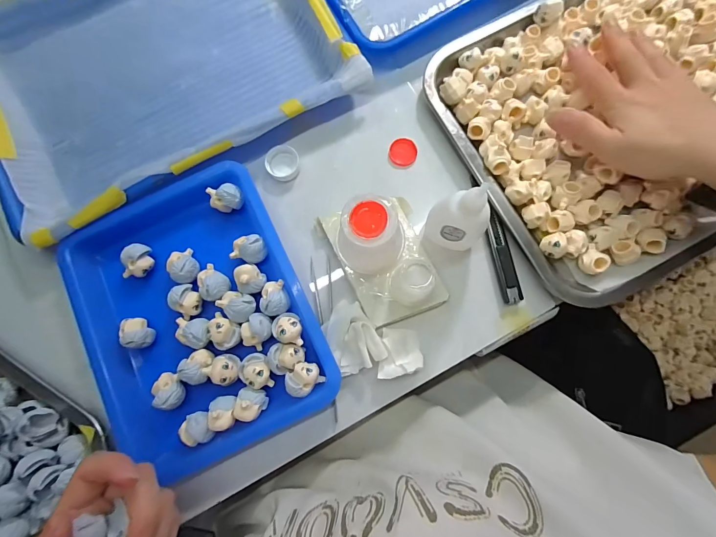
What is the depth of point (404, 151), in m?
0.305
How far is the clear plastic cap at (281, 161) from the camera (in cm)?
30.8
